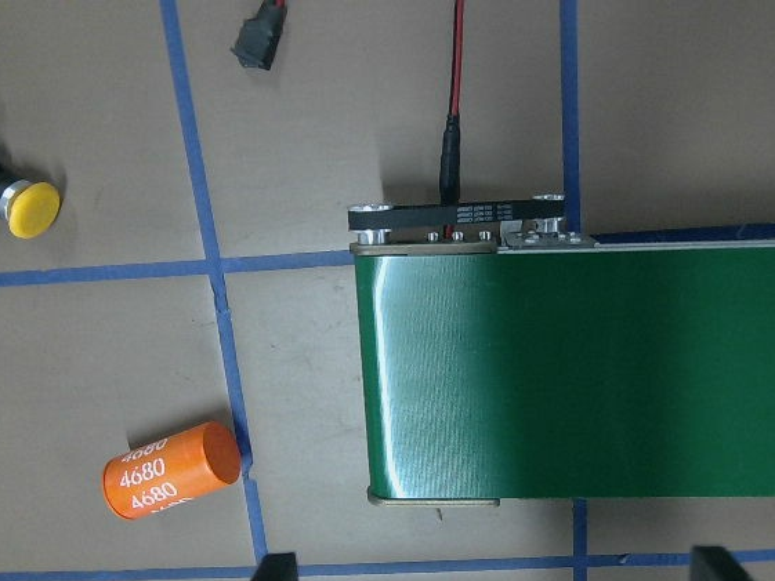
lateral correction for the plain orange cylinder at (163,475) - left
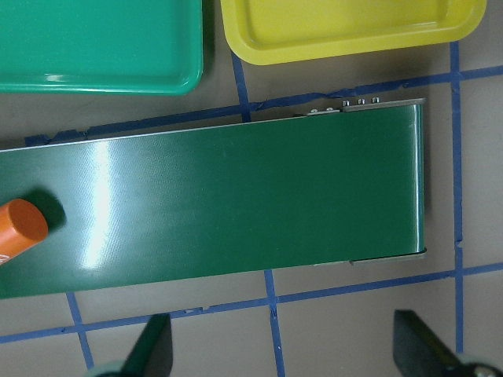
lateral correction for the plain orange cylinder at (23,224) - left
